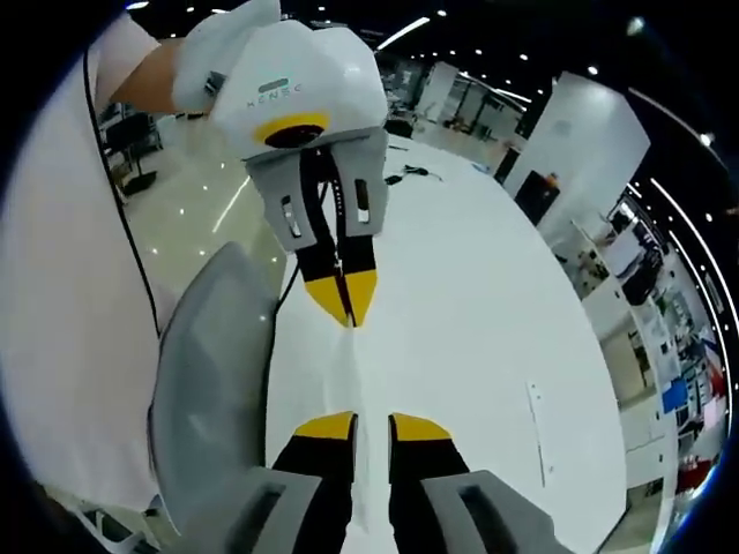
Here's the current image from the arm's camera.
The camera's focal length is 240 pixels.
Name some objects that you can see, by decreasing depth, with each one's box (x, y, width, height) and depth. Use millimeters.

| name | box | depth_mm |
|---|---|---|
| black office chair | [385, 120, 28, 18] | 4035 |
| black cable | [386, 165, 57, 21] | 1011 |
| gray plastic chair | [150, 242, 127, 290] | 253 |

